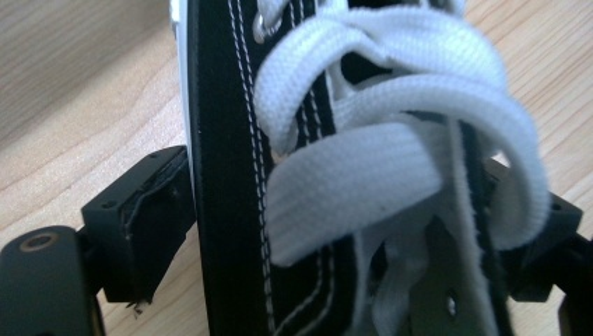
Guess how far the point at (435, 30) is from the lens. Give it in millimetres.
About 59 mm from the camera.
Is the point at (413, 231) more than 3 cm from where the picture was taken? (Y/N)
Y
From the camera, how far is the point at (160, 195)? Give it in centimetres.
The depth is 7.6 cm.
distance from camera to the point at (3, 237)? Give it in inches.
4.5 in, roughly.
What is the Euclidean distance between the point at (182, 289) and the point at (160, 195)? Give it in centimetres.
5.8 cm or so.
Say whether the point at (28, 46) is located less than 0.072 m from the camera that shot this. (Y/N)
N
